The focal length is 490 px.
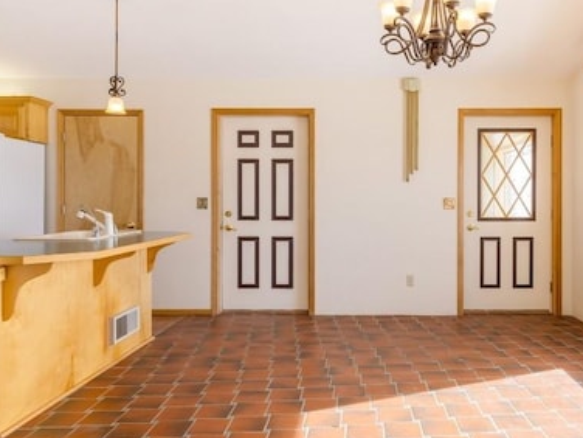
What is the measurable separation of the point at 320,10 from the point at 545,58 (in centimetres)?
208

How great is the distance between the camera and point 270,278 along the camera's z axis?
497cm

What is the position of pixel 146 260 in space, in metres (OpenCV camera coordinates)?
(-1.11, 0.32, 4.06)

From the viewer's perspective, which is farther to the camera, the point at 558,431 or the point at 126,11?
the point at 126,11

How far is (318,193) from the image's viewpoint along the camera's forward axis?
4715 millimetres

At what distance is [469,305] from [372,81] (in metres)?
2.40

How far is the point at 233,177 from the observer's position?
497 centimetres

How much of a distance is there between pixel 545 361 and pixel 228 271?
3.03 m

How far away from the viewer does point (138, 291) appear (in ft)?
13.1

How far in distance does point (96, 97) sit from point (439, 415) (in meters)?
4.24

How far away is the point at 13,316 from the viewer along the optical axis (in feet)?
8.75

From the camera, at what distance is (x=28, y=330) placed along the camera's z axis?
279 centimetres

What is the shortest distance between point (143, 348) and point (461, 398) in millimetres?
2430

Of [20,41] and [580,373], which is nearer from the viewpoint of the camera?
[580,373]

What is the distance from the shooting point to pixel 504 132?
4527 millimetres

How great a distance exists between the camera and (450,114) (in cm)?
450

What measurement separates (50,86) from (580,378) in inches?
204

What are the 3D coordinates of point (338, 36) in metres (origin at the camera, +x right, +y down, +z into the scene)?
(0.41, -1.54, 4.04)

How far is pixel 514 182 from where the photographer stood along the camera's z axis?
452cm

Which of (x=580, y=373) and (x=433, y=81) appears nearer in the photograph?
(x=580, y=373)

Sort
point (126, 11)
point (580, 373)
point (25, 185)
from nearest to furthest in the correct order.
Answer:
1. point (580, 373)
2. point (126, 11)
3. point (25, 185)

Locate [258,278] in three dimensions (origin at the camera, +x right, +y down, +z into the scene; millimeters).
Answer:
(-305, 593, 4985)

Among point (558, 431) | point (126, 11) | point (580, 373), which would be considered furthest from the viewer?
point (126, 11)
